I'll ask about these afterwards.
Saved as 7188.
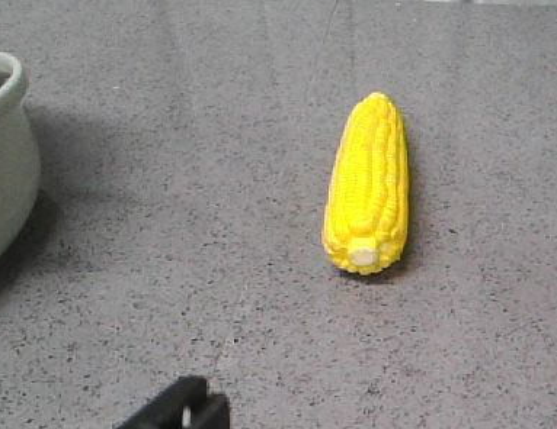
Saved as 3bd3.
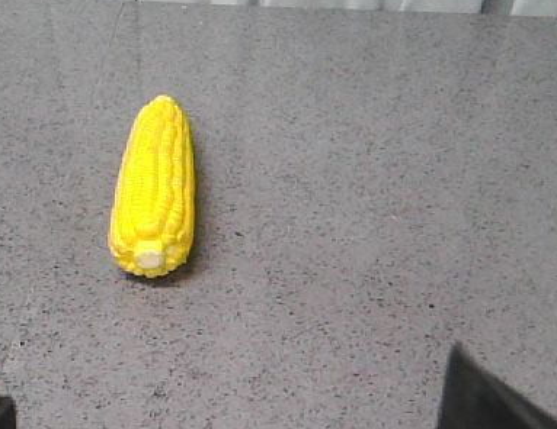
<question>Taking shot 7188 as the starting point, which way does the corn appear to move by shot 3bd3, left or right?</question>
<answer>left</answer>
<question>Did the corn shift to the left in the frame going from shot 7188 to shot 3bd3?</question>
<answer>yes</answer>
